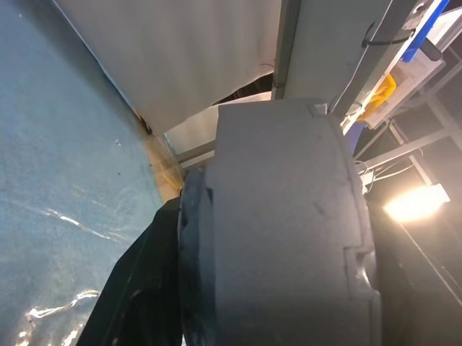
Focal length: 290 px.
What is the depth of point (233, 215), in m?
0.063
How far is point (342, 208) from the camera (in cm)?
6.4
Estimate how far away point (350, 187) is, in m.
0.066
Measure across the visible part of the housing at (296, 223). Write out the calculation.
Actual size ≈ 4.5 cm
Edges: (177, 228), (369, 221)
Size in pixels = √((369 − 177)² + (228 − 221)²) = 192 px
